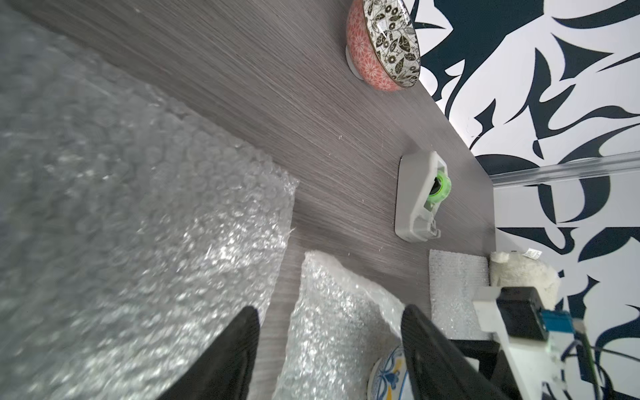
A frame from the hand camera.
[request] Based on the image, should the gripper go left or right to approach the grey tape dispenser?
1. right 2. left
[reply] 1
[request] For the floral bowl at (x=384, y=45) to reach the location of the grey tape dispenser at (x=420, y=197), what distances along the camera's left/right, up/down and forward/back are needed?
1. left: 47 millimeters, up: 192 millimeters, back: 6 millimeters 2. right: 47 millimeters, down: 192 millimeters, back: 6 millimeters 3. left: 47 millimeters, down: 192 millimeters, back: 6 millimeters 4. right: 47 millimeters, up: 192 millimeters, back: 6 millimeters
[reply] 2
